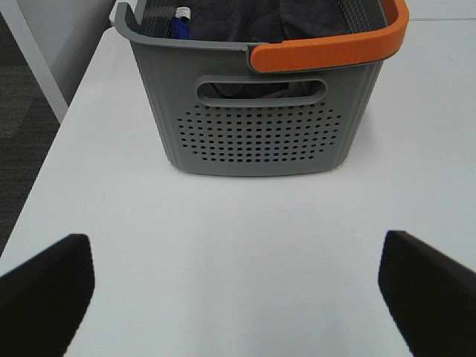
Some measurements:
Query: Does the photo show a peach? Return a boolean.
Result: False
Query: Compared with the jaws, is the basket at pixel (260, 134) on the left or the right? It may not be in the frame, in which case answer "none".
Result: right
